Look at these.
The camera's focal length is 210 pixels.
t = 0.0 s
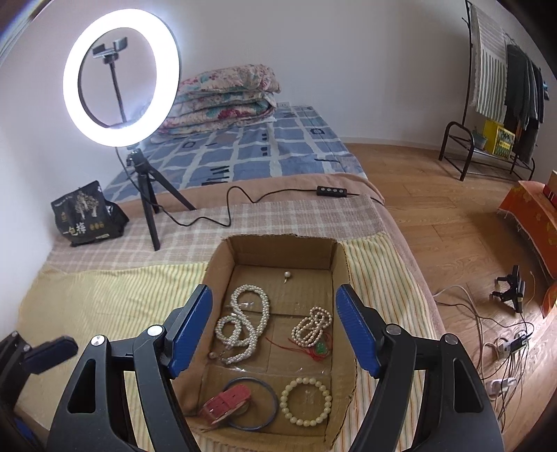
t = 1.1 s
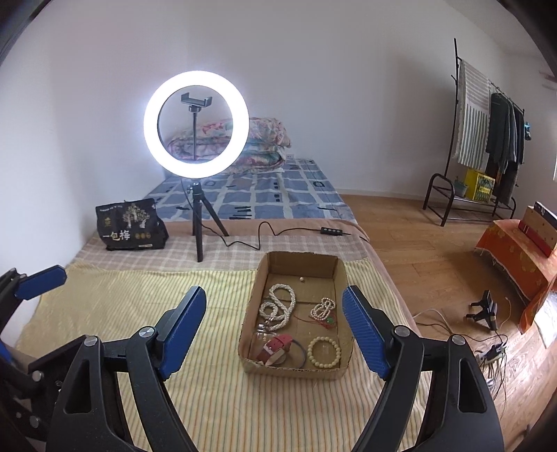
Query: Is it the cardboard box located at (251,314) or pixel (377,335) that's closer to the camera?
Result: Pixel (377,335).
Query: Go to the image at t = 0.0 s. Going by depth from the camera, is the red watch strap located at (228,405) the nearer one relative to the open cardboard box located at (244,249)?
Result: Yes.
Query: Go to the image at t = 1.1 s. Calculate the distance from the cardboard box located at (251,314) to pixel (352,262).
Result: ~299 mm.
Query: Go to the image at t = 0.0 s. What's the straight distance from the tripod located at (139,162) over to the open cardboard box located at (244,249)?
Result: ~265 mm.
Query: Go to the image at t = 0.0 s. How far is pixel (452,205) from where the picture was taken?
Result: ~893 mm.
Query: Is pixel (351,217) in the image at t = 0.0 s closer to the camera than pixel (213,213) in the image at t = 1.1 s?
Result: Yes.
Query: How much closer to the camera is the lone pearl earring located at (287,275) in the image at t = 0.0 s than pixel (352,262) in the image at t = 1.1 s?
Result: 212 mm.
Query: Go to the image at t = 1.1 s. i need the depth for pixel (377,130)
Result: ~1500 mm.
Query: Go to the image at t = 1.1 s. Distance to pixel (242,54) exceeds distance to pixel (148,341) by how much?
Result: ~1129 mm.
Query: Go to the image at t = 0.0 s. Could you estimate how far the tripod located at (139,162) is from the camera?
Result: ~334 mm.
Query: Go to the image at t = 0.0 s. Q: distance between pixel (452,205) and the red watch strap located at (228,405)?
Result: ~1319 mm.
